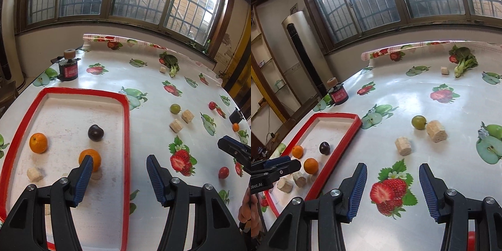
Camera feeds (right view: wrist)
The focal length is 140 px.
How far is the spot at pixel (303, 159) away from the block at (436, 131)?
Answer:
0.318 m.
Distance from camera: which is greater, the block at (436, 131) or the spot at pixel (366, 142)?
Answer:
The spot at pixel (366, 142).
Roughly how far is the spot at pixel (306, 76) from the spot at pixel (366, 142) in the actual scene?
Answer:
2.215 m.
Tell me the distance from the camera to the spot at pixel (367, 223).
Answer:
0.160 m.
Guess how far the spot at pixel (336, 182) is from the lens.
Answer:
0.233 m.
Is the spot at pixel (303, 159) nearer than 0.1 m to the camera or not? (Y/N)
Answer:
N.
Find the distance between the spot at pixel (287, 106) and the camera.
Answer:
1.827 m.
